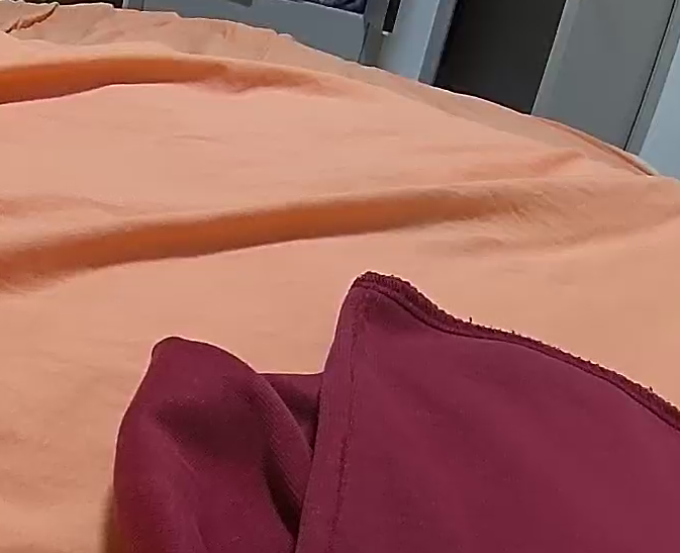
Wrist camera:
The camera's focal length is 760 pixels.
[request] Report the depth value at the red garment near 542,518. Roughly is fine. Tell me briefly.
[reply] Depth: 8 inches.
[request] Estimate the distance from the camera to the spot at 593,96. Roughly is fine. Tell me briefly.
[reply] Approximately 96 inches.
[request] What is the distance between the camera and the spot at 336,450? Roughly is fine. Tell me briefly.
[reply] Approximately 9 inches.
